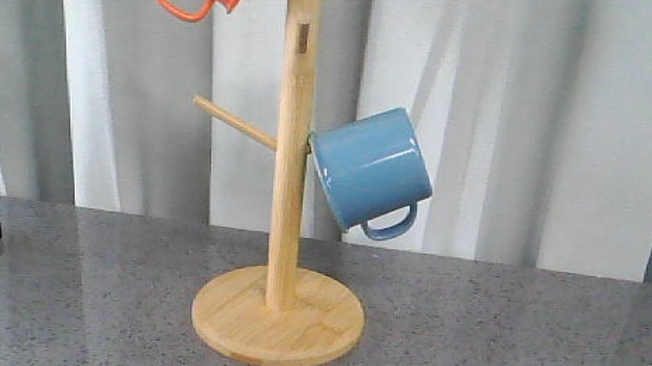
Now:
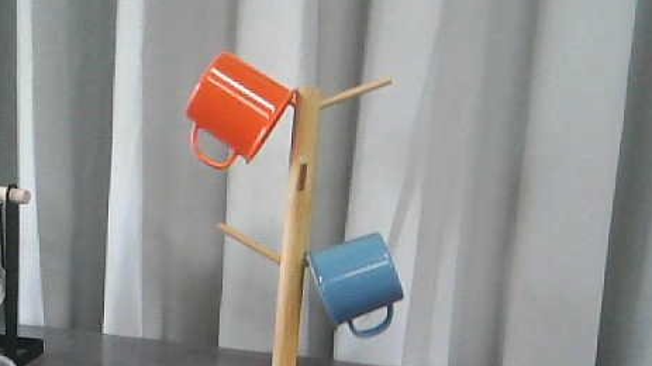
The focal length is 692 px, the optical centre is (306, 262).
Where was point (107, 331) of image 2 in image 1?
[79, 203]
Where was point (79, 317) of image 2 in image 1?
[46, 184]
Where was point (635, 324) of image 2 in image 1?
out of view
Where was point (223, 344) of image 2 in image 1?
[214, 221]
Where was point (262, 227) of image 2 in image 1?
[259, 82]
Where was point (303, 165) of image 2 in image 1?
[303, 25]
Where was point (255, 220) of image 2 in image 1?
[249, 74]
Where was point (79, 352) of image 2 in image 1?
[44, 236]
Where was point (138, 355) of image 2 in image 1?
[114, 239]
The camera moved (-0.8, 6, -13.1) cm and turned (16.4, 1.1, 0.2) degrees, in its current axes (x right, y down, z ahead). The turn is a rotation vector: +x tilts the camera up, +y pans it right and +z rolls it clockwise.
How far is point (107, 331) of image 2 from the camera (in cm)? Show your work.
Same point in image 1: (79, 203)
Lens distortion: small
Without the rotation = (79, 203) rotated by (-16.4, -1.1, -0.2) degrees = (60, 404)
Parallax in y = 404 - 331 = 73 px
Pixels from centre = 404 - 262 = 142 px
Depth = (focal length * move down - pixels from centre * move ahead) / parallax = (692 * 6 - 142 * (-13.1)) / 73 = (4152 - (-1860.2)) / 73 = 6012.2 / 73 = 82.4 cm
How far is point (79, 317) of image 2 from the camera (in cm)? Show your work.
Same point in image 1: (46, 184)
Lens distortion: small
Without the rotation = (46, 184) rotated by (-16.4, -1.1, -0.2) degrees = (28, 385)
Parallax in y = 385 - 317 = 68 px
Pixels from centre = 385 - 262 = 123 px
Depth = (focal length * move down - pixels from centre * move ahead) / parallax = (692 * 6 - 123 * (-13.1)) / 68 = (4152 - (-1611.3)) / 68 = 5763.3 / 68 = 84.8 cm
